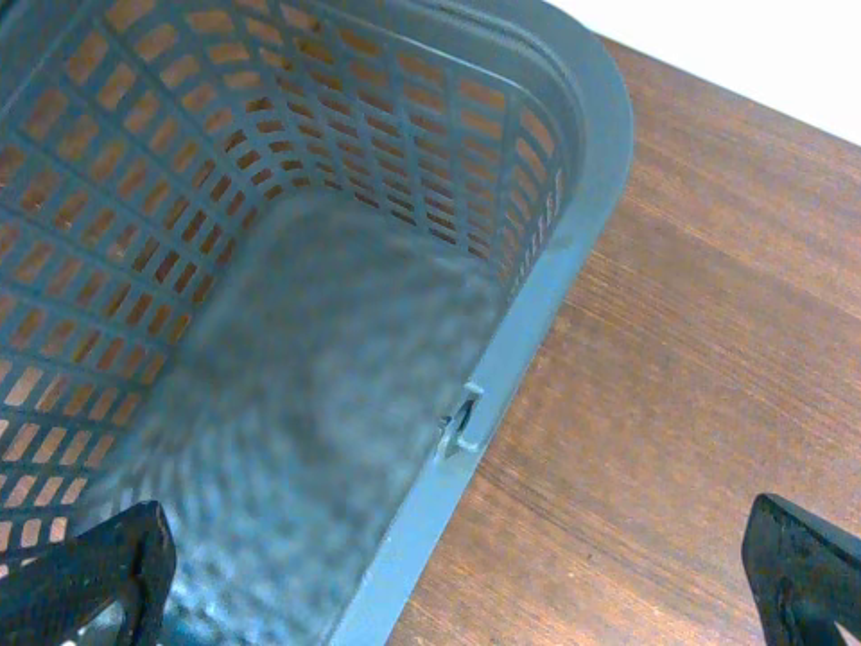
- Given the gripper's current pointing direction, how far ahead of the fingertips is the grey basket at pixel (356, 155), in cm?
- 35.9 centimetres
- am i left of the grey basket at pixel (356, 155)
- no
